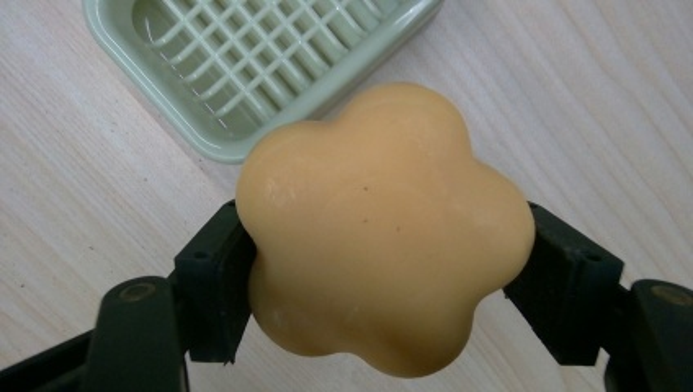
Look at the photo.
| 3D distance between the surface at (28, 175) and the surface at (254, 358) (cm) | 13.4 |
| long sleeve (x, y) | Long sleeve not found |
| the surface at (553, 124) observed depth (cm) | 16.3 |
| viewer distance to the orange flower-shaped soap @ (381, 237) (cm) | 6.9 |
